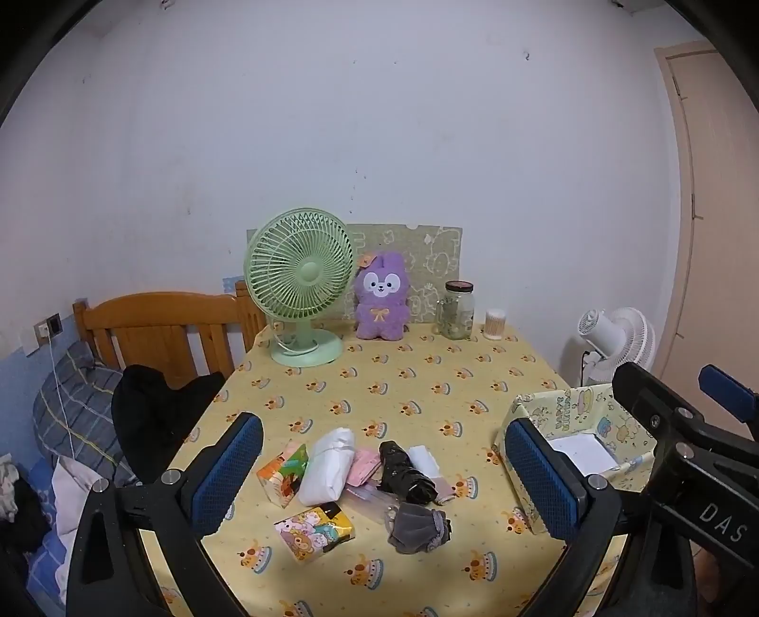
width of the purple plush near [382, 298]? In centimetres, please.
13.8cm
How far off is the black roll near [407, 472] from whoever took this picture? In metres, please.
0.301m
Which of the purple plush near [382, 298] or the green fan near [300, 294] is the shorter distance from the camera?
the green fan
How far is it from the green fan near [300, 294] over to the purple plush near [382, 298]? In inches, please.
9.8in
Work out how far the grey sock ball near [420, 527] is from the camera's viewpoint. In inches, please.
9.4in
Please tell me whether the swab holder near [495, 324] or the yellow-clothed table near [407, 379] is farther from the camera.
the swab holder
